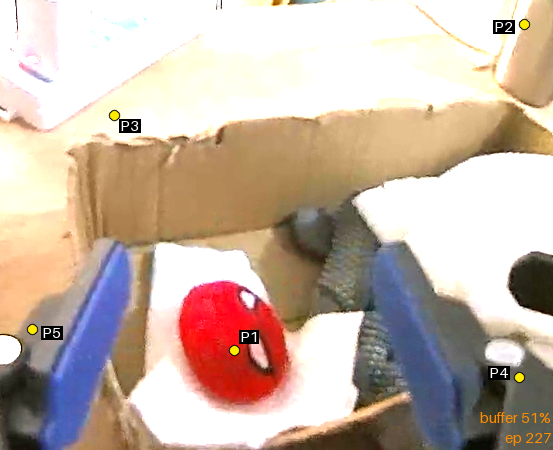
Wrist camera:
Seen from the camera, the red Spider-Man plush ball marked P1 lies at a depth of 17.1 cm.
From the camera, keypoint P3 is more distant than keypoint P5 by 22.1 cm.
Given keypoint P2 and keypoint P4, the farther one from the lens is keypoint P2.
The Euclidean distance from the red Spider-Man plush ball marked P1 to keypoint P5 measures 9.3 cm.
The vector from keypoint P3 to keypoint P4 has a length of 28.8 cm.
